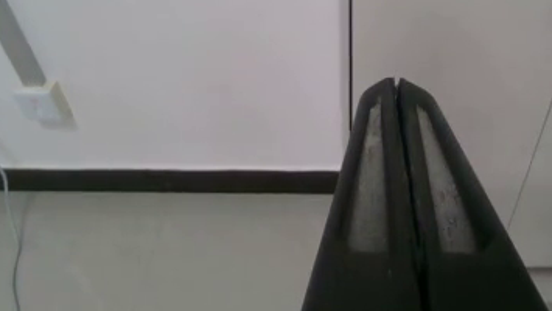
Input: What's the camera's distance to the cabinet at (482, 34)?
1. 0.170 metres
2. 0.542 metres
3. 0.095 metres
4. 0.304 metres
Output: 2
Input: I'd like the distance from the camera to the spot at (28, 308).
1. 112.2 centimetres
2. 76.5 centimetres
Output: 1
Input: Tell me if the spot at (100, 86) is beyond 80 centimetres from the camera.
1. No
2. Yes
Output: 2
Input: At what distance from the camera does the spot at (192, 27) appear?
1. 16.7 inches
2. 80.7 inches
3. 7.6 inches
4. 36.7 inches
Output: 4
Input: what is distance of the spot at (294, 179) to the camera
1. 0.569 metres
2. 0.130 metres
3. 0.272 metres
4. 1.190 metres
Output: 4
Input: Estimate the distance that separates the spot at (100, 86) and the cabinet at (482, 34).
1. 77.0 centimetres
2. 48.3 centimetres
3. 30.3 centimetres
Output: 1
